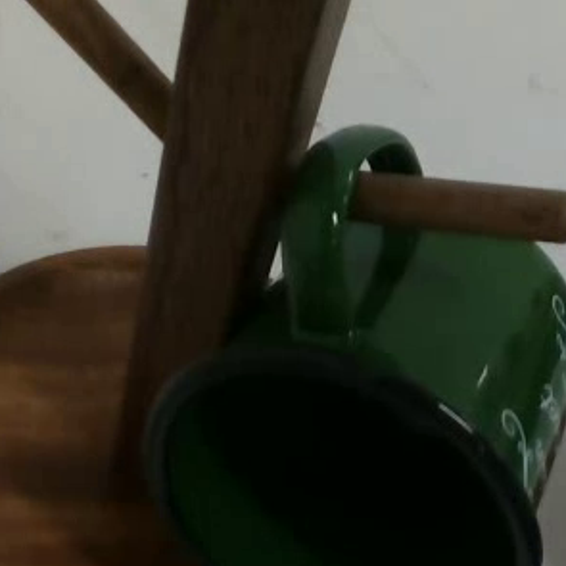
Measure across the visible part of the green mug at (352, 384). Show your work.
True span ~ 7.3 cm
Edge pixels: (243, 319), (538, 496)
Span in pixels = sqrt((538 - 243)**2 + (496 - 319)**2) = 344 px
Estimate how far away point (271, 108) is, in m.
0.21
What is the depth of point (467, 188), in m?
0.22
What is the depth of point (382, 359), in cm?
22.7
